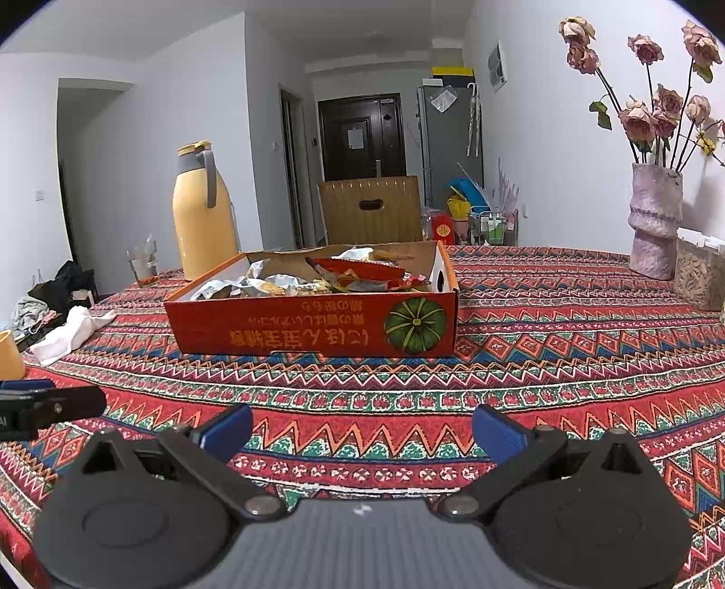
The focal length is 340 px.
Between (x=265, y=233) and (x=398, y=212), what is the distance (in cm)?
199.2

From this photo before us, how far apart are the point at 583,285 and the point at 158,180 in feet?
11.477

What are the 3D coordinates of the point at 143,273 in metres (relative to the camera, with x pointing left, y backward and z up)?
(0.542, -0.695, 0.132)

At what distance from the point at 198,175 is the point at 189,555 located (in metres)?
0.744

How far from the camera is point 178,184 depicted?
613mm

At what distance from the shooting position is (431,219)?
1938mm

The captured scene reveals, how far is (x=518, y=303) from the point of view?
0.431 metres

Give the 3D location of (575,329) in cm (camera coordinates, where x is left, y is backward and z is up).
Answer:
(-25.6, -35.2, -0.3)

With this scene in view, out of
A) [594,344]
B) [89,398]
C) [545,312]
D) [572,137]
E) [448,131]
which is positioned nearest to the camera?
[89,398]

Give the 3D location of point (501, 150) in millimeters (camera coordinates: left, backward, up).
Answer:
(-989, -2042, 1272)

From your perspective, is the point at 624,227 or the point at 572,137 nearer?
the point at 624,227

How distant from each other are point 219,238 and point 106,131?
361.5cm

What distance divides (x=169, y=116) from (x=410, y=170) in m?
3.275

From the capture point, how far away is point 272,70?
2.633 meters

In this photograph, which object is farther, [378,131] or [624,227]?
[378,131]

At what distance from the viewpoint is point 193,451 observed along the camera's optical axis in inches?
2.89

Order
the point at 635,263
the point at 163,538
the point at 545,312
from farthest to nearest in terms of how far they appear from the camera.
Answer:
the point at 635,263
the point at 545,312
the point at 163,538

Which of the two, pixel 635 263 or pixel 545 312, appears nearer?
pixel 545 312

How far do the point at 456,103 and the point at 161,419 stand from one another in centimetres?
323.1

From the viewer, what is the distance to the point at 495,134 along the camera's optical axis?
2.117 meters

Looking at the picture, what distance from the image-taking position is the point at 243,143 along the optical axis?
2456mm

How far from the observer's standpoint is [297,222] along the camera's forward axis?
3.736m

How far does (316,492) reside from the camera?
193mm
